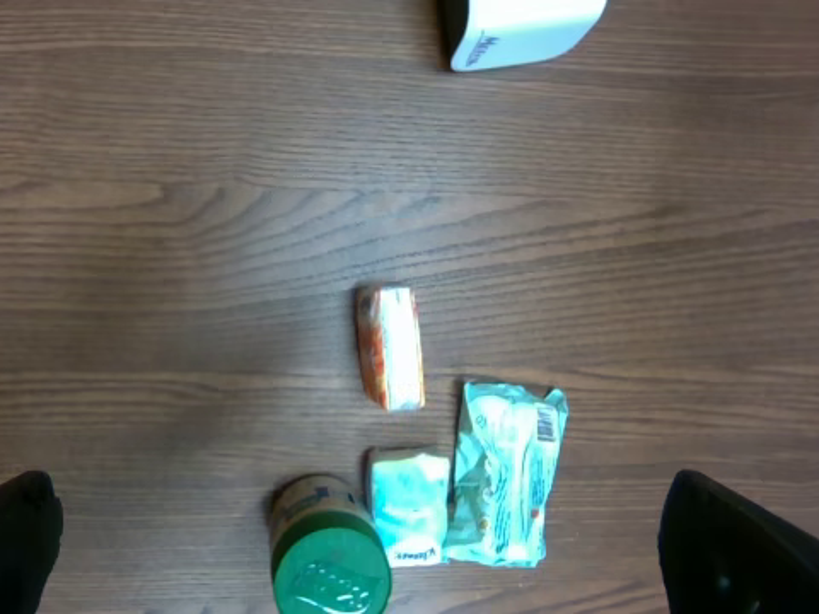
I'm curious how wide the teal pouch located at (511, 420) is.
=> The teal pouch located at (511, 420): about 0.064 m.
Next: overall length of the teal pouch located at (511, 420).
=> I make the teal pouch located at (511, 420) about 0.116 m.
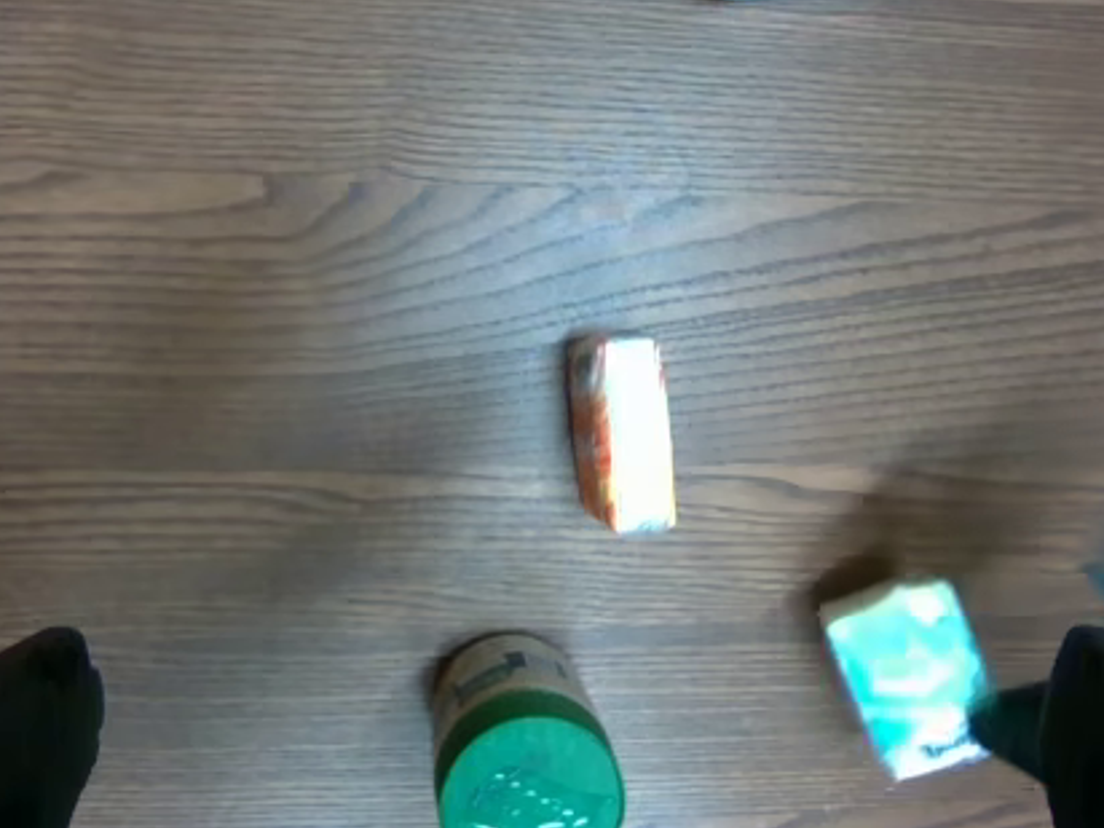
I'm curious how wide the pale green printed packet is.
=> The pale green printed packet: about 0.053 m.
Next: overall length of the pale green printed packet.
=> I make the pale green printed packet about 0.077 m.
